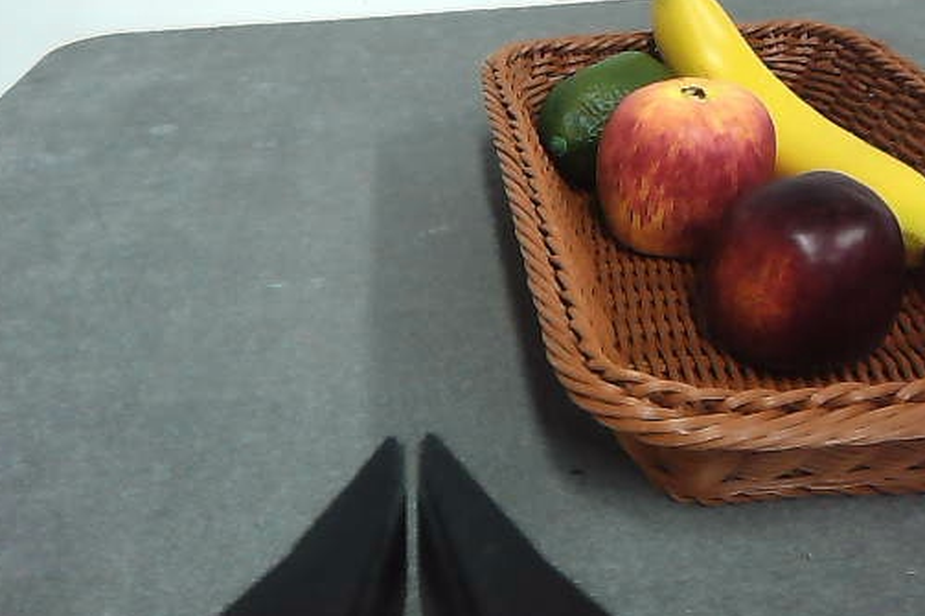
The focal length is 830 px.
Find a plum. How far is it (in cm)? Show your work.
Pixel: (806, 273)
Endpoints: (752, 365), (859, 183)
Apparent span = sqrt((859 - 752)^2 + (365 - 183)^2) = 211 px
Real span ≈ 6.8 cm
Distance = focal length * real span / apparent span = 830 * 6.8 / 211 = 26.7 cm
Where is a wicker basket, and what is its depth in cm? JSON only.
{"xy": [677, 407], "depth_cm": 21.0}
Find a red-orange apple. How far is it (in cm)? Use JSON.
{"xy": [685, 162], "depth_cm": 31.7}
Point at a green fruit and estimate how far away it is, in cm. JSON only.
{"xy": [594, 103], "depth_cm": 38.3}
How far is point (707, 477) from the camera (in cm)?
23.5
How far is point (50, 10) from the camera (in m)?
0.69
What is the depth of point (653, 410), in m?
0.21
